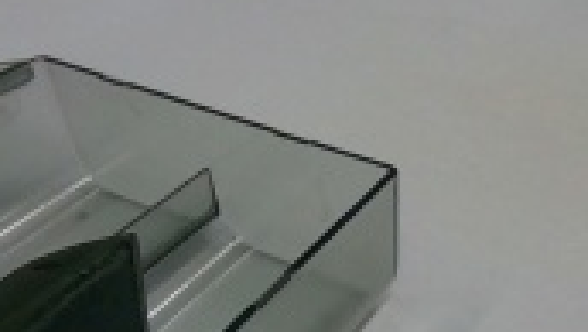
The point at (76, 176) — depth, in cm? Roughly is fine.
26 centimetres
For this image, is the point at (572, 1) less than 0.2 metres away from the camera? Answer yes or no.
No
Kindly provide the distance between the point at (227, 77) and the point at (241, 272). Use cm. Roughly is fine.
12 centimetres
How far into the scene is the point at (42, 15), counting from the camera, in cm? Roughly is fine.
38 centimetres
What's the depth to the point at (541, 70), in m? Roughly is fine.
0.30 metres
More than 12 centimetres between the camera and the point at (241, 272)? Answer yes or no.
Yes
